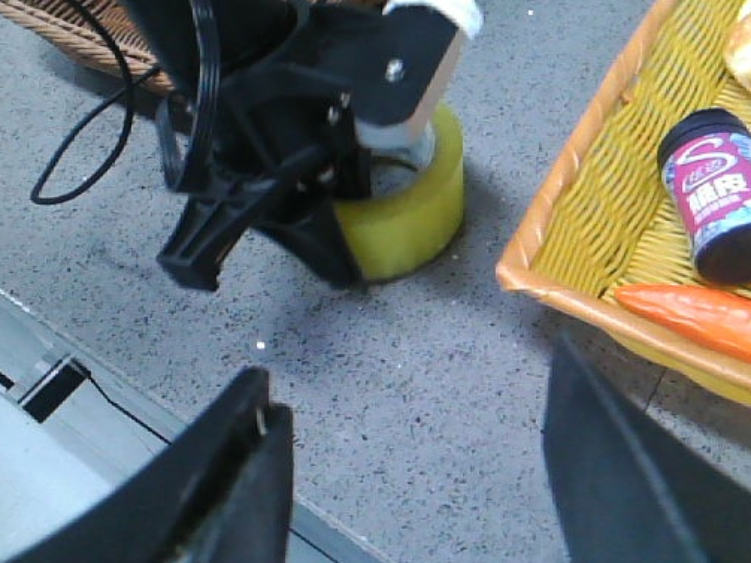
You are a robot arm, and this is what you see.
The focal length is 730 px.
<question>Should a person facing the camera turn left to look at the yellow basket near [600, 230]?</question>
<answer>Yes</answer>
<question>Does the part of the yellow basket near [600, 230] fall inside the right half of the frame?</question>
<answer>Yes</answer>
